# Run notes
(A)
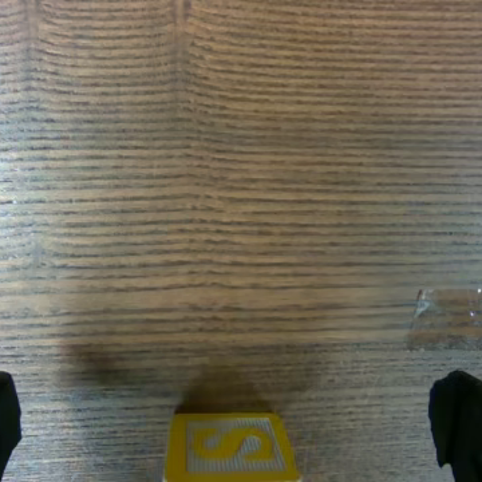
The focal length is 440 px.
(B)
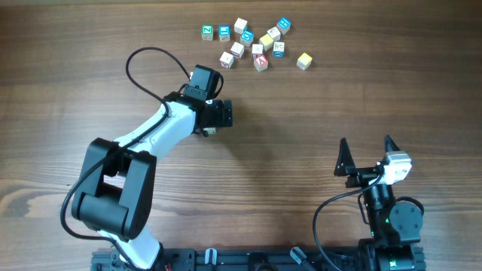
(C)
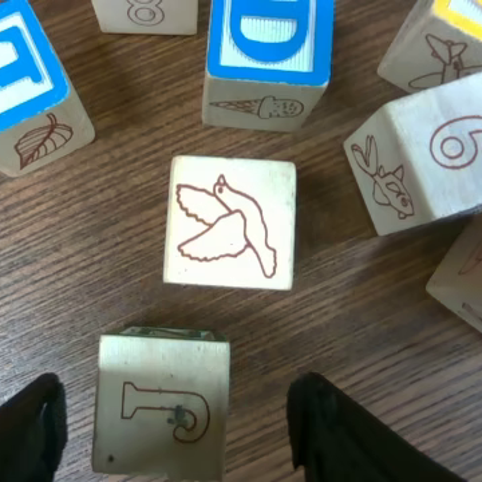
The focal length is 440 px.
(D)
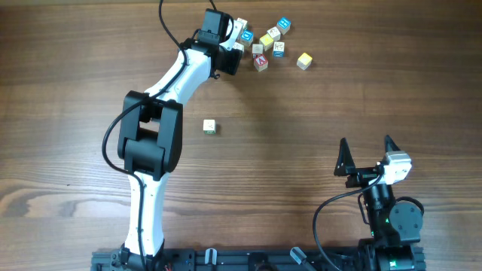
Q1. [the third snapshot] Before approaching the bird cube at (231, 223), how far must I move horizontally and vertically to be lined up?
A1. right: 1.2 centimeters, then up: 3.2 centimeters

